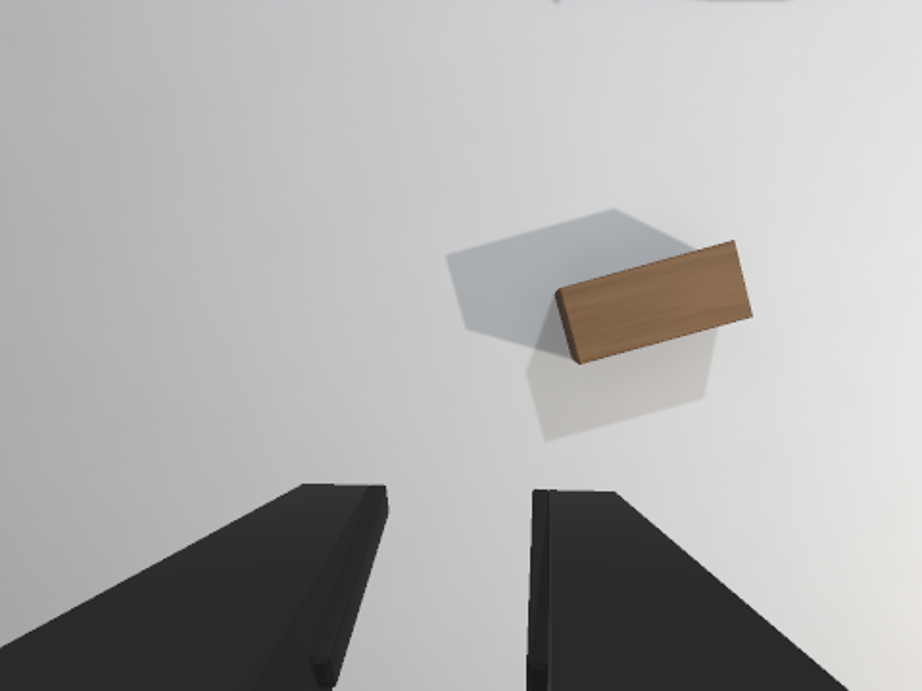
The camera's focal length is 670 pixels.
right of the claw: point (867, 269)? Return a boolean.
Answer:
true
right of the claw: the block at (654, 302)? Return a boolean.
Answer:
true
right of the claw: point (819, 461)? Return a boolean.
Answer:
true
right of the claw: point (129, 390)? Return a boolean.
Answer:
false
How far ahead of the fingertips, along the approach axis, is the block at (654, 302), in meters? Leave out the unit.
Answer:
0.234
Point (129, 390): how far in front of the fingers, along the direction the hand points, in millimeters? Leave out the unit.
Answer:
256
